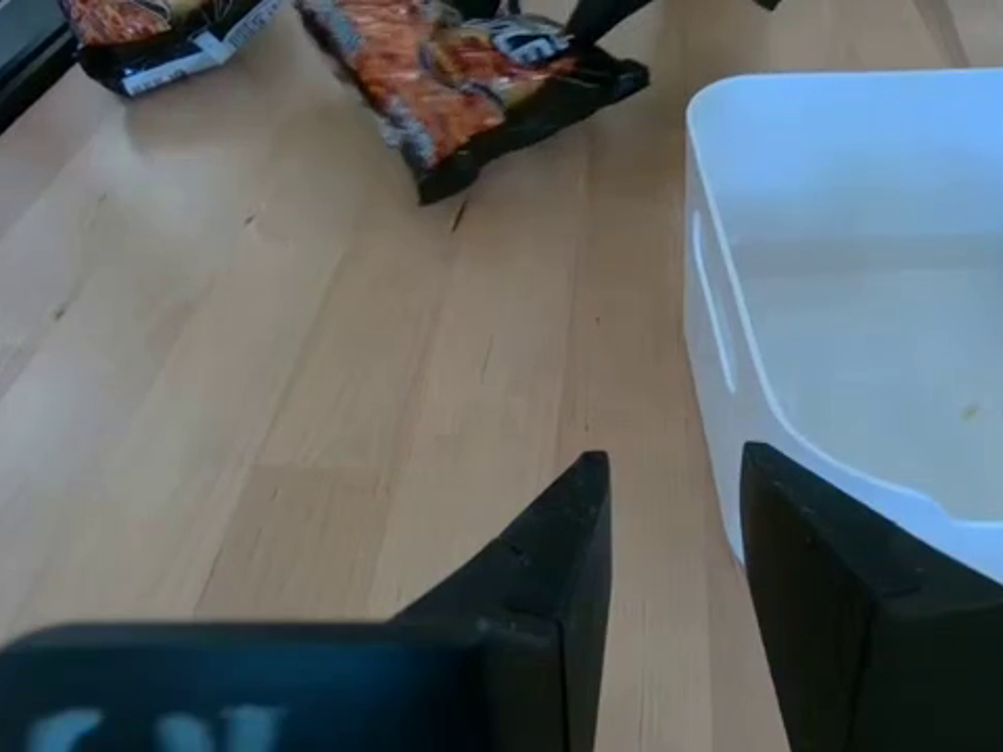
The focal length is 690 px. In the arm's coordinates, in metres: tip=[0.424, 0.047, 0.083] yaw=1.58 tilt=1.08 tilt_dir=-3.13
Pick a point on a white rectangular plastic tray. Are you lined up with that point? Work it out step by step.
White rectangular plastic tray: at (895, 354)
Where the gripper would land, going straight down: (637, 670)
Offset right in the image ≈ 0.093 m
Offset up in the image ≈ 0.103 m
Image right, in the arm's axes = (cos(yaw), sin(yaw)) = (cos(1.58), sin(1.58)) = (-0.009, 1.000)
Image up, in the arm's axes = (-sin(yaw), cos(yaw)) = (-1.000, -0.009)
Move = offset right * image right + offset up * image up = 0.093 * (-0.009, 1.000) + 0.103 * (-1.000, -0.009) = (-0.104, 0.092) m
Goal = tip + move = (0.424, 0.047) + (-0.104, 0.092) = (0.320, 0.139) m
Length of the move = sqrt((-0.104)^2 + 0.092^2) = 0.139 m
Lined up (within 0.02 m)? 0.139 >= 0.02, so no
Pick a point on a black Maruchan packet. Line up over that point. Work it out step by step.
Black Maruchan packet: at (151, 40)
Where the gripper would land, going straight down: (637, 670)
Offset right in the image ≈ -0.222 m
Offset up in the image ≈ 0.270 m
Image right, in the arm's axes = (cos(yaw), sin(yaw)) = (cos(1.58), sin(1.58)) = (-0.009, 1.000)
Image up, in the arm's axes = (-sin(yaw), cos(yaw)) = (-1.000, -0.009)
Move = offset right * image right + offset up * image up = -0.222 * (-0.009, 1.000) + 0.270 * (-1.000, -0.009) = (-0.268, -0.224) m
Goal = tip + move = (0.424, 0.047) + (-0.268, -0.224) = (0.156, -0.177) m
Length of the move = sqrt((-0.268)^2 + (-0.224)^2) = 0.349 m
Lined up to begin with (within 0.02 m)? 0.349 >= 0.02, so no
